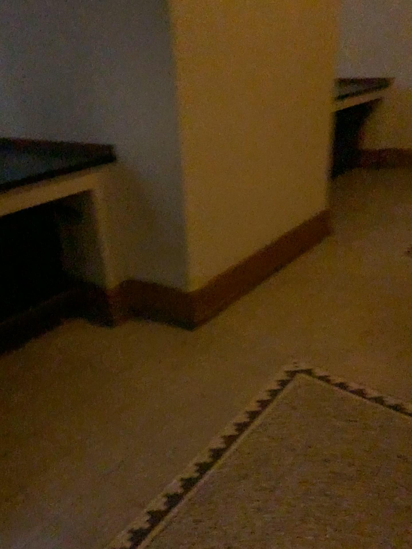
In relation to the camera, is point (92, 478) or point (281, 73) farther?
point (281, 73)

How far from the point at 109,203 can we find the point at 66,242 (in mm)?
334

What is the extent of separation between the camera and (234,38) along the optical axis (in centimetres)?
222

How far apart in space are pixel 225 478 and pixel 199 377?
22.2 inches

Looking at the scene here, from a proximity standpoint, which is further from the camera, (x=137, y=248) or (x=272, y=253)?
(x=272, y=253)

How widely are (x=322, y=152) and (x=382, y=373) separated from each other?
1832mm

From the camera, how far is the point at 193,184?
2252mm

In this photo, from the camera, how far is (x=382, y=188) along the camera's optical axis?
4.70 metres

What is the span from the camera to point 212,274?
2580 mm

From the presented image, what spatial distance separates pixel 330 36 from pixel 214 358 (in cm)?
226

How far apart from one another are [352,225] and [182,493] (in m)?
2.77

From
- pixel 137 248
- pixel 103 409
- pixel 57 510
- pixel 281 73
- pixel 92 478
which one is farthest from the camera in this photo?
pixel 281 73

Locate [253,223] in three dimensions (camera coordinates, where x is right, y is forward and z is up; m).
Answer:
(0.29, 2.80, 0.28)

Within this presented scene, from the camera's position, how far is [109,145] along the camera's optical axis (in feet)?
7.50

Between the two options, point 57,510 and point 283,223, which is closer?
point 57,510

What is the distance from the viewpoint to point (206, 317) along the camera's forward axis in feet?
8.32

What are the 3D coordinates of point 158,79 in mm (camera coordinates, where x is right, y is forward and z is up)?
(-202, 2004, 827)

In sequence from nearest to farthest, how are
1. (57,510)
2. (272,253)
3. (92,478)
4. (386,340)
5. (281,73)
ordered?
(57,510) < (92,478) < (386,340) < (281,73) < (272,253)

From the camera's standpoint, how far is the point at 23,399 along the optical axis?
2035mm

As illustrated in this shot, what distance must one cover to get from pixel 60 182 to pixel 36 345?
2.85 feet

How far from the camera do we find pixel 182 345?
2.35m

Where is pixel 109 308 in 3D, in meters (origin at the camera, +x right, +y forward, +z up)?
(-0.53, 2.55, -0.22)

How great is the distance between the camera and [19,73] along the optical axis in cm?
238
